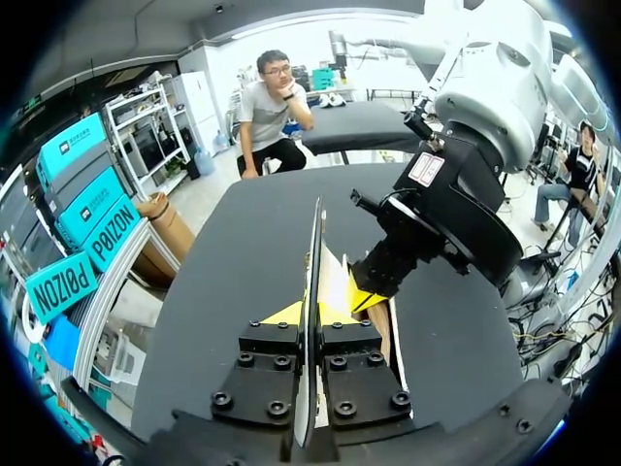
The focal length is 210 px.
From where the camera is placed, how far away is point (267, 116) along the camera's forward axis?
1.157 meters

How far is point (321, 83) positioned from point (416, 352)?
4.845 meters

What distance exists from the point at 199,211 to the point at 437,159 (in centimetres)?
264.0

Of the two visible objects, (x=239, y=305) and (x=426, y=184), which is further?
(x=239, y=305)

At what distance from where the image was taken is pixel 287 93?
94.7 cm

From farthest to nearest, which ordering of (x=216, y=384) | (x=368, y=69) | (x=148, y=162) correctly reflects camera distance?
(x=368, y=69) → (x=148, y=162) → (x=216, y=384)

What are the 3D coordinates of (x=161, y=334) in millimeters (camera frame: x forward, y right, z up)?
(300, -306, -212)

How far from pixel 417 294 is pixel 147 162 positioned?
3500 millimetres

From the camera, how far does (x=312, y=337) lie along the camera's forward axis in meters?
0.096

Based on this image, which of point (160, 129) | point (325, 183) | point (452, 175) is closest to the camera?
point (452, 175)

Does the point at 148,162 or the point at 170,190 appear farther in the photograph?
the point at 170,190

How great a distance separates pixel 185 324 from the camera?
0.317 meters

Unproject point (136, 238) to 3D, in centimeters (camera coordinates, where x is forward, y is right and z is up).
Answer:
(66.3, -76.4, -3.1)

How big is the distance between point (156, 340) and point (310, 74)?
5041 mm

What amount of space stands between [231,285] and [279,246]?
0.439 feet

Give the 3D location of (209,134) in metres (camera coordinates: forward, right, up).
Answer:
(3.663, -2.157, 2.067)

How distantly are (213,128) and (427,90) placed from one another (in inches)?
191.17

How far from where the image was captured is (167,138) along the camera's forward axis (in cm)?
266.8

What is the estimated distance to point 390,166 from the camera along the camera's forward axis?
63.0 cm

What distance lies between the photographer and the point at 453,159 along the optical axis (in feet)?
0.332

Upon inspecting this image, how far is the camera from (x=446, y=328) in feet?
0.789

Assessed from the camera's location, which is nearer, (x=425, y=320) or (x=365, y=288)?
(x=365, y=288)

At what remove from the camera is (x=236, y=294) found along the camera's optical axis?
0.361 m
